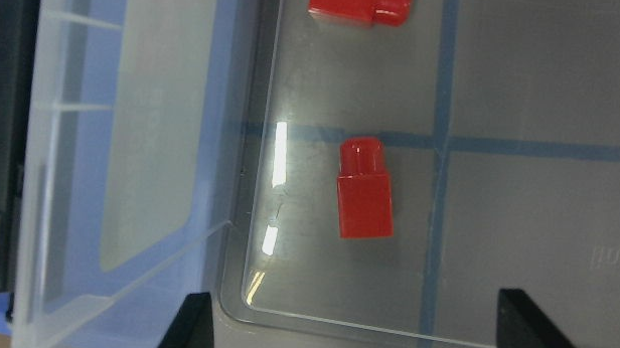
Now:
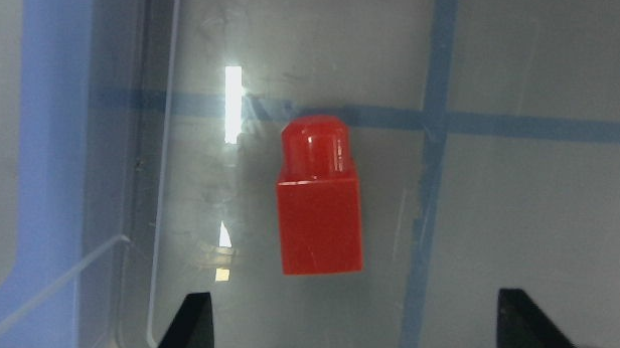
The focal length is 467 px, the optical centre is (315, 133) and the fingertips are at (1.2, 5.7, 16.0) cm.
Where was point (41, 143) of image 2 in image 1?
[206, 148]
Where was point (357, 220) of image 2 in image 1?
[389, 202]
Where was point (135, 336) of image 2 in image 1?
[231, 295]
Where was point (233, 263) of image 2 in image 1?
[303, 238]
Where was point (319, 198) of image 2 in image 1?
[364, 187]
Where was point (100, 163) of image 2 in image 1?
[224, 167]
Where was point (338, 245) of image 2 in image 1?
[376, 217]
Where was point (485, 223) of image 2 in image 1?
[480, 213]
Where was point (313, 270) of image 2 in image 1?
[360, 234]
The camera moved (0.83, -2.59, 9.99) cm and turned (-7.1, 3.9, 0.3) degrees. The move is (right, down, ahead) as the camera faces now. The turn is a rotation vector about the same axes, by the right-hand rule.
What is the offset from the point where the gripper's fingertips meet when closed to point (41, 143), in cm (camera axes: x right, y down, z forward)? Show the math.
Same point in image 1: (206, 148)
Lens distortion: small
Without the rotation = (206, 148) rotated by (7.1, -3.9, -0.3) degrees = (171, 90)
Shift in x = 171 − 41 = 130 px
Pixels from centre = 171 − 315 = -144 px
Depth = (focal length × move right − pixels from centre × move ahead) / shift = (467 × 0.83 − (-144) × 9.99) / 130 = (387.61 − (-1438.56)) / 130 = 1826.17 / 130 = 14.0 cm
Right of the camera = (x − centre x) × depth / focal length = (41 − 315) × 14.0 / 467 = -8.2 cm
Down from the camera = (y − centre y) × depth / focal length = (143 − 133) × 14.0 / 467 = 0.3 cm
Offset = (right, down, depth) − fingertips = (-8.2, 0.3, 14.0) − (1.2, 5.7, 16.0) = (-9.4, -5.4, -2.0) cm
Between the fingers? no
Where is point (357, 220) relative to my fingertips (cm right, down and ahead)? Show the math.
Same point in image 1: (389, 202)
Lens distortion: small
Without the rotation = (389, 202) rotated by (7.1, -3.9, -0.3) degrees = (356, 143)
Shift in y = 143 − 220 = -77 px
Pixels from centre = 143 − 133 = 10 px
Depth = (focal length × move down − pixels from centre × move ahead) / shift = (467 × (-2.59) − 10 × 9.99) / (-77) = (-1209.53 − 99.9) / (-77) = -1309.43 / (-77) = 17.0 cm
Right of the camera = (x − centre x) × depth / focal length = (357 − 315) × 17.0 / 467 = 1.5 cm
Down from the camera = (y − centre y) × depth / focal length = (220 − 133) × 17.0 / 467 = 3.2 cm
Offset = (right, down, depth) − fingertips = (1.5, 3.2, 17.0) − (1.2, 5.7, 16.0) = (0.3, -2.5, 1.0) cm
Between the fingers? no
